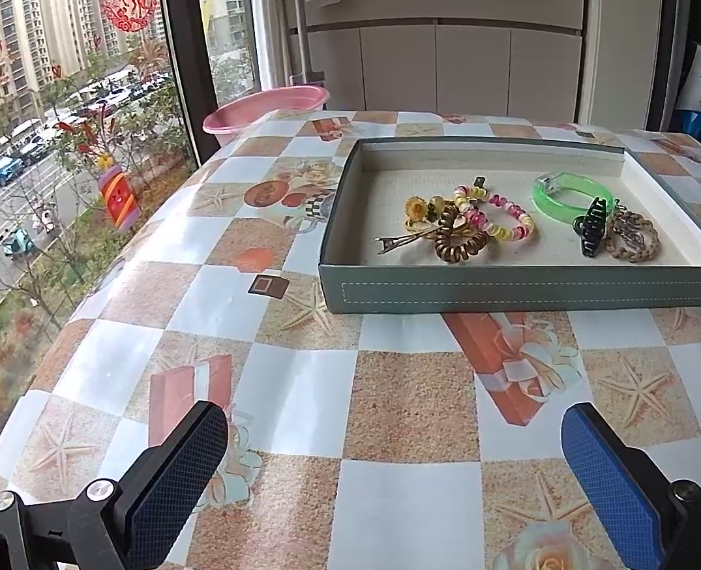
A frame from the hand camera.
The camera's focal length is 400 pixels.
> If I'm looking through this camera, how far away is the metal hair pin at pixel (399, 241)? Answer in mm.
283 millimeters
> In this image, which is closer: the table at pixel (409, 417) or the grey-green tray at pixel (526, 294)?
The table
> Point (620, 6) — depth? Answer in mm.
918 millimeters
